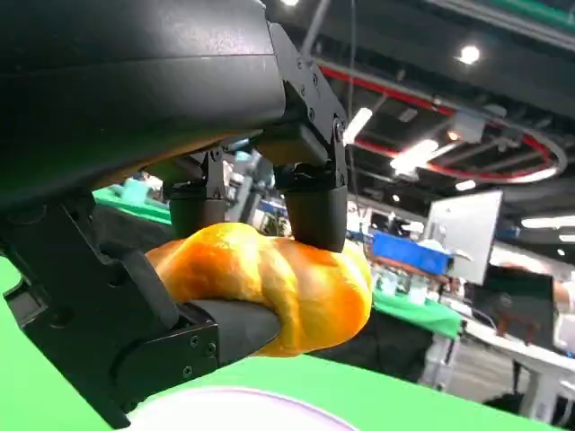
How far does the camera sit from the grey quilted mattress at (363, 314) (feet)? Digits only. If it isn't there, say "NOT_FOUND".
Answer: NOT_FOUND
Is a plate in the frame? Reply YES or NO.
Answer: YES
